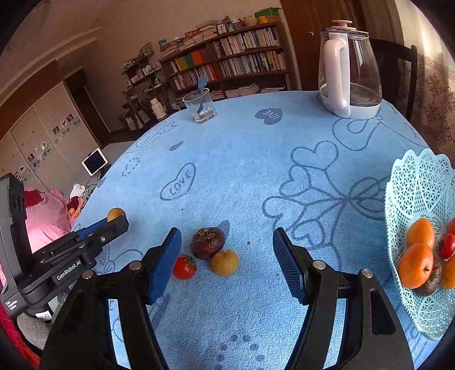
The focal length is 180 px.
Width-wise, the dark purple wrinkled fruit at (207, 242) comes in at 1.5 inches.
